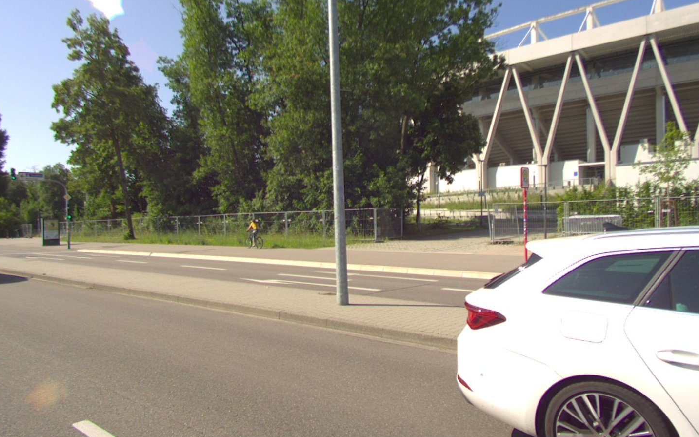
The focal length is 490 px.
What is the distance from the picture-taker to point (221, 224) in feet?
129

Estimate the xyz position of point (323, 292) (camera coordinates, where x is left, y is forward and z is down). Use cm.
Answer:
(55, 1018, 151)

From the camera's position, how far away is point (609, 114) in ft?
231

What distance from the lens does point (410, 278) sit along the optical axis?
14.6 metres

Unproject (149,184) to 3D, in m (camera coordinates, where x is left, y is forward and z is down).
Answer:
(20.39, 48.96, -3.31)

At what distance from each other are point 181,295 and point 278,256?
1335 centimetres

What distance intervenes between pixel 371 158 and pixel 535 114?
157 ft

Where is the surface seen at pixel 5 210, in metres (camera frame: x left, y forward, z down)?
(56.51, 78.54, -1.29)

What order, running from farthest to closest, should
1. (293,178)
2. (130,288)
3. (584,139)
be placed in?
(584,139) → (293,178) → (130,288)

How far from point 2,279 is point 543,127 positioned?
73954 mm

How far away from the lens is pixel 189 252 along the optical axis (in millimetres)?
29043

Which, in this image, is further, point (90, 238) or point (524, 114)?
point (524, 114)

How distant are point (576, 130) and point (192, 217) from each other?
59823 millimetres

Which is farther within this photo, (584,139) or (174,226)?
(584,139)

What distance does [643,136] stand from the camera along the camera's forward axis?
72238 millimetres

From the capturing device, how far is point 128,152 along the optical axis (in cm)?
4771

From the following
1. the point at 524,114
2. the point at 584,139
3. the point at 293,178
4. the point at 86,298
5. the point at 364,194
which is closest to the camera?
the point at 86,298

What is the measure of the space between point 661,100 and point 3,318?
73.3 m

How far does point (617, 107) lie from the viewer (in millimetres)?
68682

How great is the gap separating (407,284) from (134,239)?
133ft

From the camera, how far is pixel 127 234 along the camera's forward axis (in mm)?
50160

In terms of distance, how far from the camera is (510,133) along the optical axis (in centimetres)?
8054

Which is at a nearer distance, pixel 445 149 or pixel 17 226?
pixel 445 149
